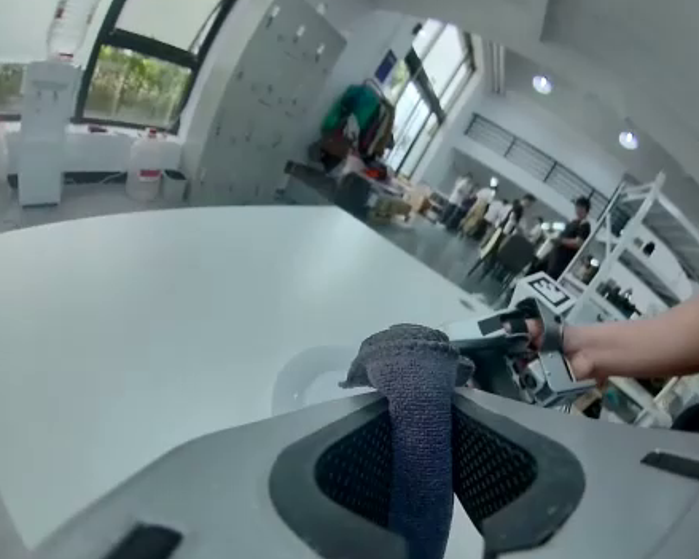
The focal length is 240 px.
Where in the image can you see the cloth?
[416, 437]

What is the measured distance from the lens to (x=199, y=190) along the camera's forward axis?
1.935 metres

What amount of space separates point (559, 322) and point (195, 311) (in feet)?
1.324

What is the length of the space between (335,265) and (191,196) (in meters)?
2.069

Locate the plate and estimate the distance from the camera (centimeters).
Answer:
(306,379), 24.7 centimeters

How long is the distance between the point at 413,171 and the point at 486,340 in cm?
623.7

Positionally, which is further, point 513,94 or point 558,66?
point 513,94

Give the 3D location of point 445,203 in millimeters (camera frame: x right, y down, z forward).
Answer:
(2315, -1921, 5450)

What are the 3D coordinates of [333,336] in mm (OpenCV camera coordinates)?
(-22, 75, 317)

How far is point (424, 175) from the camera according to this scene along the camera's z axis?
554.1 cm

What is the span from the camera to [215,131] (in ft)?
5.594

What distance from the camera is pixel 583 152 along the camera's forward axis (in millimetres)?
3419

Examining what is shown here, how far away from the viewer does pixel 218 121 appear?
1.669m

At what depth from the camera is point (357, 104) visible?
2711mm

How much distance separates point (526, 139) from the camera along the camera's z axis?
4.090 metres

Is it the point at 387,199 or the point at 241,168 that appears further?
the point at 387,199

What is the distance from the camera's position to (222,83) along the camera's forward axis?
4.973 feet

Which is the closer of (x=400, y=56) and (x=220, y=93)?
(x=220, y=93)

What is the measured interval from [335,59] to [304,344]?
2.757m
